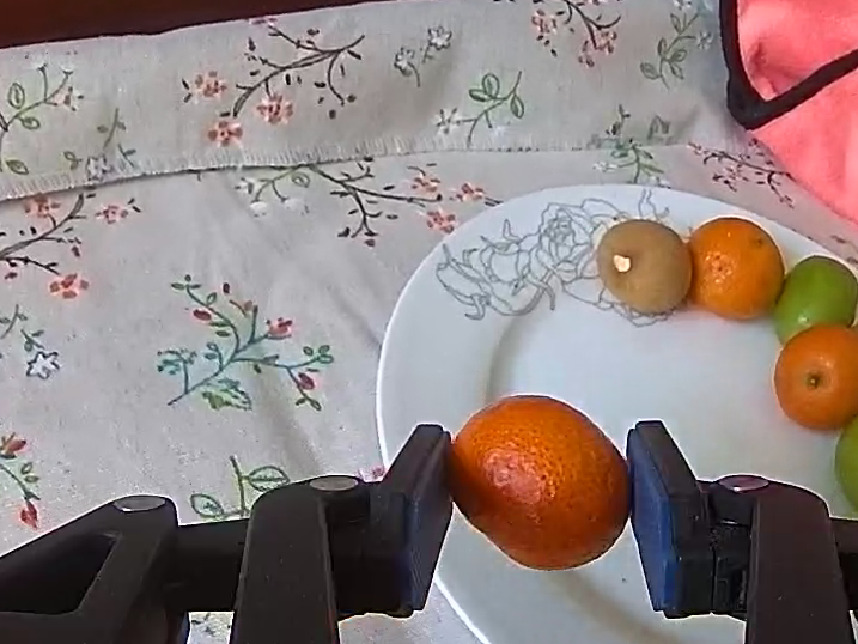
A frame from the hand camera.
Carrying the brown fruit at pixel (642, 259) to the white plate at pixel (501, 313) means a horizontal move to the left in the frame.
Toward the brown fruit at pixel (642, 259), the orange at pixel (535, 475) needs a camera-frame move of 3.0 cm to the right, 3.1 cm up and 13.1 cm forward.
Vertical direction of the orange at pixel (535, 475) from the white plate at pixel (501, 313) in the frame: down
